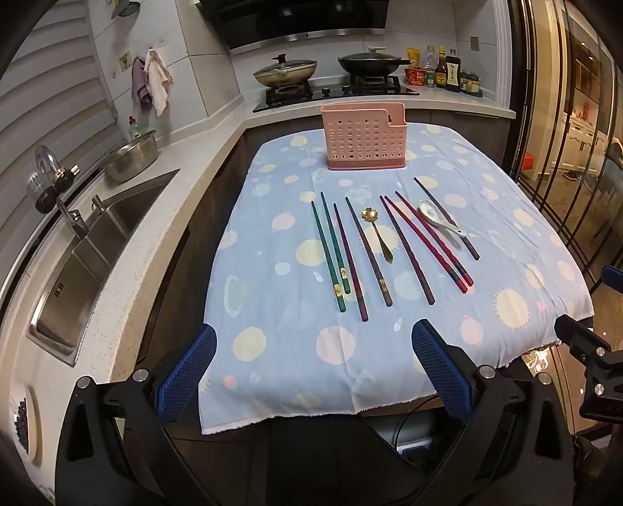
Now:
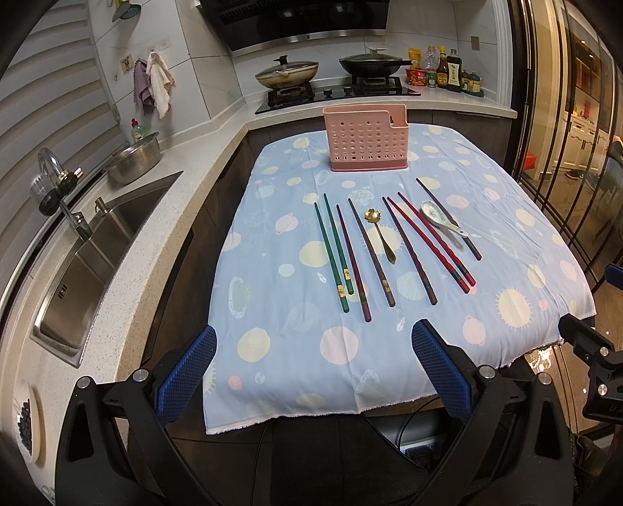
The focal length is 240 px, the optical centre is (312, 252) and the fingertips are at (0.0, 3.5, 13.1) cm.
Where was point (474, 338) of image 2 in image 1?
[472, 338]
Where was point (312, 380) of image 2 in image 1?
[308, 380]
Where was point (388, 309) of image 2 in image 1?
[384, 308]
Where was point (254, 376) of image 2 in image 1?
[249, 376]
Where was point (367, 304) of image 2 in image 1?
[364, 304]
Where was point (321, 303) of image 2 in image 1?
[317, 302]
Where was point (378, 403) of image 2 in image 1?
[375, 403]
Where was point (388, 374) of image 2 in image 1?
[384, 374]
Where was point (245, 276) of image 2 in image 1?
[241, 274]
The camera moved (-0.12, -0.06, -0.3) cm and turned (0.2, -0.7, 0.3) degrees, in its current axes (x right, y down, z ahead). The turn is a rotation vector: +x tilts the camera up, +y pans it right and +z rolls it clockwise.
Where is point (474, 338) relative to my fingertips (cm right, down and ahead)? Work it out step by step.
In image 1: (472, 338)
Lens distortion: too large to triangulate
Depth by eye ≈ 23.1 cm
Right of the camera ≈ 20.0 cm
Down from the camera ≈ 10.6 cm
From the fingertips = (right, down, depth) − fingertips = (20.0, 10.6, 23.1) − (0.0, 3.5, 13.1) = (20.0, 7.1, 10.0) cm
Would the fingertips close on that exact spot? no
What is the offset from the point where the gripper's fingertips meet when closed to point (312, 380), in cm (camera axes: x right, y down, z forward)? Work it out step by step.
In image 1: (308, 380)
Lens distortion: too large to triangulate
Depth by eye ≈ 24.5 cm
Right of the camera ≈ 0.1 cm
Down from the camera ≈ 14.6 cm
From the fingertips = (right, down, depth) − fingertips = (0.1, 14.6, 24.5) − (0.0, 3.5, 13.1) = (0.1, 11.1, 11.4) cm
Would the fingertips close on that exact spot? no
